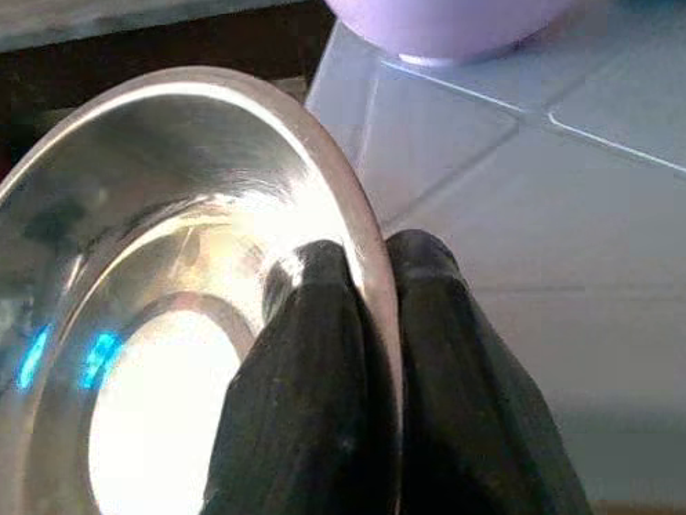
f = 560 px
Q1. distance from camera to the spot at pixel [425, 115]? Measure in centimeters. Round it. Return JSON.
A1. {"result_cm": 23}

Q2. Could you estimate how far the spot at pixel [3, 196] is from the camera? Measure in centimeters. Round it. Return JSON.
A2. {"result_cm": 15}

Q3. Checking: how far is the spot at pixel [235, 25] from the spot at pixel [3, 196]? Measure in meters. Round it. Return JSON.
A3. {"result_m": 0.38}

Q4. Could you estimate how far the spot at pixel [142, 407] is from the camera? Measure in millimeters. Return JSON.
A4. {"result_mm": 146}

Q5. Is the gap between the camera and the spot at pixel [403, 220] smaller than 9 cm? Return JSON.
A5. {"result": false}

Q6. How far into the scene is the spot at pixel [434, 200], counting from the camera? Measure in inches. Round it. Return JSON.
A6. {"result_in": 7}

